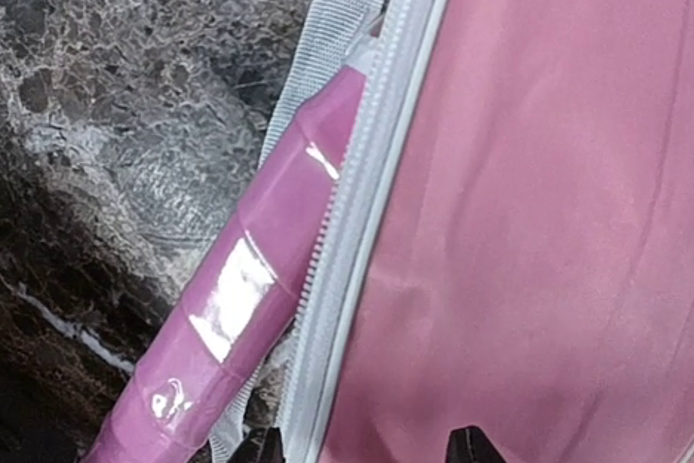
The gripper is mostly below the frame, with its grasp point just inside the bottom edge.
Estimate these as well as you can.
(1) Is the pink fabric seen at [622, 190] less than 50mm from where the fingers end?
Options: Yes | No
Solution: No
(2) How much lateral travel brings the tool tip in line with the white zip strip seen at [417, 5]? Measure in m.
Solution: right: 0.011m
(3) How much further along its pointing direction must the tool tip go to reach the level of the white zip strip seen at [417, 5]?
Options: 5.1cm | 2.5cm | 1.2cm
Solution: 5.1cm
